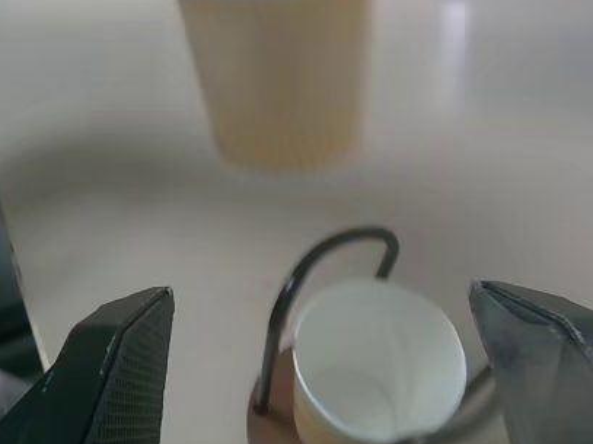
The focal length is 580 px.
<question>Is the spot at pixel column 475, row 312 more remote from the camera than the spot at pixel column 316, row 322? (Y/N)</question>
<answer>N</answer>
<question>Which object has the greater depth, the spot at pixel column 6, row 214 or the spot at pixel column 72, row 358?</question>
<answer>The spot at pixel column 6, row 214</answer>
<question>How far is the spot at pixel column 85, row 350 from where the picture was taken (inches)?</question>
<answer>~2.8 inches</answer>
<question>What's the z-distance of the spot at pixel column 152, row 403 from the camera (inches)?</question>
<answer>~3.3 inches</answer>
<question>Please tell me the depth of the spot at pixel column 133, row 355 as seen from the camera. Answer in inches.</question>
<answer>~3.0 inches</answer>
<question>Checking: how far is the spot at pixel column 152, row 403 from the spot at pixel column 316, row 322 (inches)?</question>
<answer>~7.1 inches</answer>
